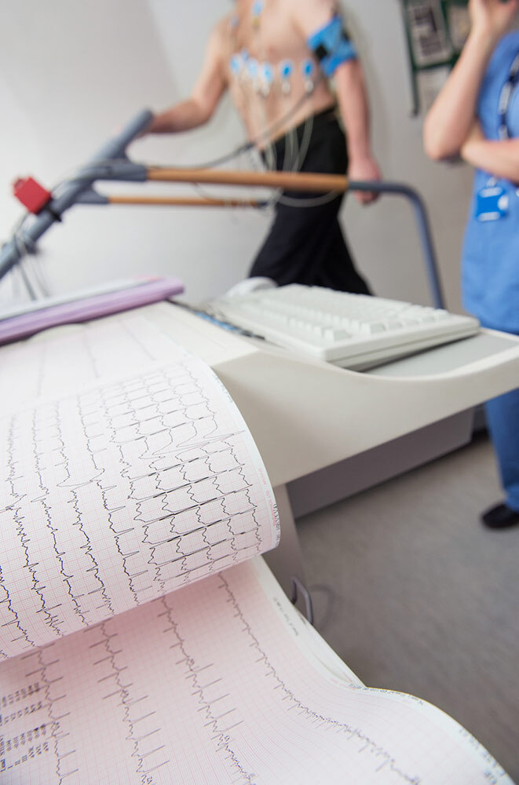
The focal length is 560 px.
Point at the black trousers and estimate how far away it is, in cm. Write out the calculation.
Location: (312, 224)
Endpoints: (307, 283), (321, 112)
Apparent size = √((321 - 307)² + (283 - 112)²) = 172 px
Actual size ≈ 54.3 cm
Depth = focal length × actual size / apparent size = 560 × 54.3 / 172 = 176.8 cm
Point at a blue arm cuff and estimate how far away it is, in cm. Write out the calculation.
Location: (331, 45)
Endpoints: (330, 20), (332, 74)
Apparent size = √((332 - 330)² + (74 - 20)²) = 54 px
Actual size ≈ 16.0 cm
Depth = focal length × actual size / apparent size = 560 × 16.0 / 54 = 165.9 cm
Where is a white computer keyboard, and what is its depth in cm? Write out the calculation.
Location: (340, 323)
Endpoints: (206, 309), (474, 333)
Apparent size = √((474 - 206)² + (333 - 309)²) = 269 px
Actual size ≈ 38.3 cm
Depth = focal length × actual size / apparent size = 560 × 38.3 / 269 = 79.7 cm
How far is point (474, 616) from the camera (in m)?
1.12
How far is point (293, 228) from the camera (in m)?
1.75
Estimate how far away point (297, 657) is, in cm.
63.3
